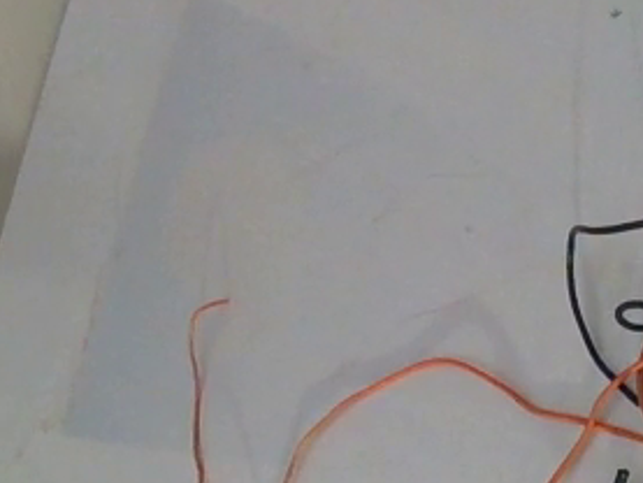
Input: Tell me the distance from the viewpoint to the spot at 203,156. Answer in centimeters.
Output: Depth: 45.3 cm.
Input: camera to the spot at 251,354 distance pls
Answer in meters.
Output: Looks like 0.369 m.
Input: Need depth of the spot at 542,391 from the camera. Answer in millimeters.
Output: 243 mm.
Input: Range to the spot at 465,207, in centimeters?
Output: Its depth is about 29.1 cm.
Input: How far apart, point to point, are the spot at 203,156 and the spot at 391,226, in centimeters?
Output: It comes to 16.0 cm.
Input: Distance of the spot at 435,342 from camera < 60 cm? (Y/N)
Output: Y
